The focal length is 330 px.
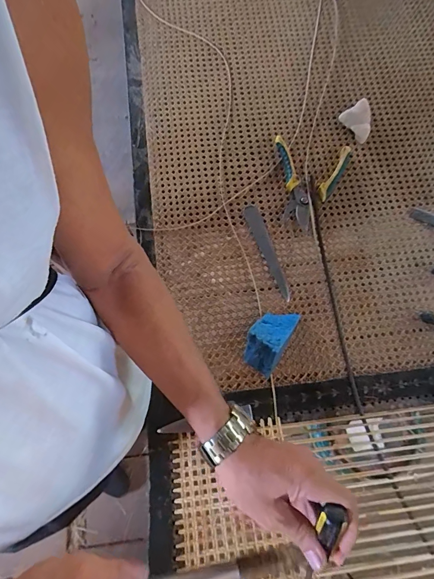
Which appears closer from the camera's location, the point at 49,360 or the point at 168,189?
the point at 49,360

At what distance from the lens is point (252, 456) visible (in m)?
0.31

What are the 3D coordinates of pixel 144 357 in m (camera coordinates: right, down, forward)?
(-0.078, 0.073, 0.351)

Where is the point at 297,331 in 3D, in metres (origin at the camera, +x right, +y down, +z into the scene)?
(0.134, 0.071, 0.541)

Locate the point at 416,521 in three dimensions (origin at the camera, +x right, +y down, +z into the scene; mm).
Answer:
(259, 301, 422)

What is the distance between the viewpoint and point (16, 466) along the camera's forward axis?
0.25 meters

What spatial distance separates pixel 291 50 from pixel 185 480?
2.801 ft

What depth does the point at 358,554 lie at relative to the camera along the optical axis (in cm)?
40.2

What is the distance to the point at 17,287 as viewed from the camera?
7.61 inches

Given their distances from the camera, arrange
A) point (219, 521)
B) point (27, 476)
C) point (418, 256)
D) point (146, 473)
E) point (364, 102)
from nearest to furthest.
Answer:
1. point (27, 476)
2. point (219, 521)
3. point (418, 256)
4. point (364, 102)
5. point (146, 473)

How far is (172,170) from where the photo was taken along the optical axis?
0.61m

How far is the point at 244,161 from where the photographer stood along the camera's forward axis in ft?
2.04

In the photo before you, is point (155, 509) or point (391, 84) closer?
point (155, 509)

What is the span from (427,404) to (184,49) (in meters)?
0.81

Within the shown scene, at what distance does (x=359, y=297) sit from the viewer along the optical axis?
1.839ft

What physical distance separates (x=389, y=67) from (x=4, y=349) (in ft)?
2.78

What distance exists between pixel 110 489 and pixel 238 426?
0.99m

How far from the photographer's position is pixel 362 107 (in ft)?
2.08

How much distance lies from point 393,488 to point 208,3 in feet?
3.31

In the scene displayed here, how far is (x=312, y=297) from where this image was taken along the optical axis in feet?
1.82

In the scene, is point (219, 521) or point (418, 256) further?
point (418, 256)

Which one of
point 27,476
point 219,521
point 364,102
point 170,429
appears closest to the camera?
point 27,476

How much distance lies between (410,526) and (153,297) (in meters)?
0.44
